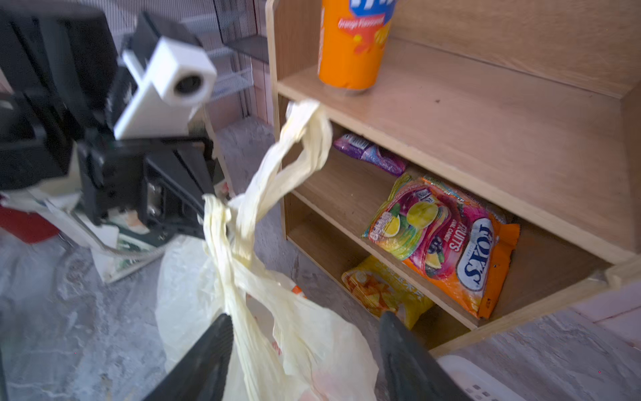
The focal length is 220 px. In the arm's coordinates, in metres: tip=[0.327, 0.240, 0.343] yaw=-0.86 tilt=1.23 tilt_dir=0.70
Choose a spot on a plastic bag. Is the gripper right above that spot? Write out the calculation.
Plastic bag: pixel (452, 238)
Going straight down, the gripper lands at: (298, 397)
Gap right in the image: about 0.185 m
Gap up in the image: about 0.121 m
Image right, in the arm's axes = (cos(yaw), sin(yaw)) = (cos(-0.86), sin(-0.86)) = (0.652, -0.758)
Image up, in the arm's axes = (-sin(yaw), cos(yaw)) = (0.758, 0.652)
Move = gap right * image right + gap up * image up = 0.185 * (0.652, -0.758) + 0.121 * (0.758, 0.652) = (0.212, -0.061) m
New position = tip + move = (0.327, 0.240) + (0.212, -0.061) = (0.539, 0.179) m
Length of the move = sqrt(0.212^2 + (-0.061)^2) = 0.221 m
Lined up (within 0.02 m)? 0.221 >= 0.02, so no
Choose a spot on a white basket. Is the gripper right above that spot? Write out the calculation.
White basket: pixel (484, 389)
Going straight down, the gripper lands at: (298, 397)
Gap right in the image: about 0.223 m
Gap up in the image: about -0.002 m
Image right, in the arm's axes = (cos(yaw), sin(yaw)) = (cos(-0.86), sin(-0.86)) = (0.652, -0.758)
Image up, in the arm's axes = (-sin(yaw), cos(yaw)) = (0.758, 0.652)
Move = gap right * image right + gap up * image up = 0.223 * (0.652, -0.758) + (-0.002) * (0.758, 0.652) = (0.144, -0.170) m
New position = tip + move = (0.327, 0.240) + (0.144, -0.170) = (0.471, 0.070) m
Length of the move = sqrt(0.144^2 + (-0.170)^2) = 0.223 m
Lined up (within 0.02 m)? 0.223 >= 0.02, so no
